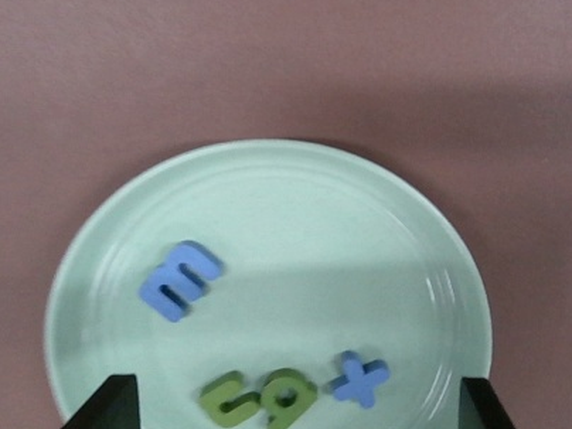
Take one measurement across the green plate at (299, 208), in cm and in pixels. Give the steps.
Real span: about 19.8 cm
Edges: (44, 336), (492, 336)
Span in the image = 492 - 44 = 448 px
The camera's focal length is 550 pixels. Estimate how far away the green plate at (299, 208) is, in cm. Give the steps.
Depth = focal length * real span / span in the image = 550 * 19.8 / 448 = 24.3 cm
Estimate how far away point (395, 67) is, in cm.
24.7
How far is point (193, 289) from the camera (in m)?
0.254
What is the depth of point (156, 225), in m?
0.252
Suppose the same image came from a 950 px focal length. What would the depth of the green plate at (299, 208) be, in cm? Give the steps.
Depth = focal length * real span / span in the image = 950 * 19.8 / 448 = 42.0 cm
